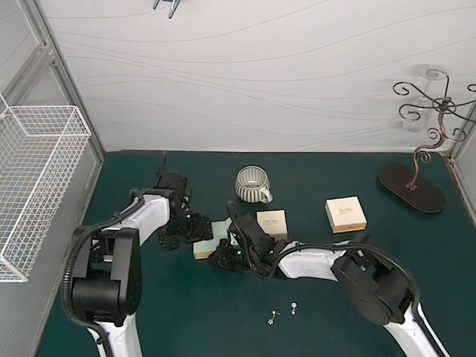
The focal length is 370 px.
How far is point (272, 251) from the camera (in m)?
0.799
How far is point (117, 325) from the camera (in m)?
0.540
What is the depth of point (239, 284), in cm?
93.4
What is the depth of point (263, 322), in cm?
88.0
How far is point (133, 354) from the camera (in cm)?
60.8
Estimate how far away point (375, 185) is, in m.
1.181
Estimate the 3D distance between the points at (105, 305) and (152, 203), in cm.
21.5
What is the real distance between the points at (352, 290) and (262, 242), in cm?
27.9
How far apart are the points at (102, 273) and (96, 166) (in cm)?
80.3
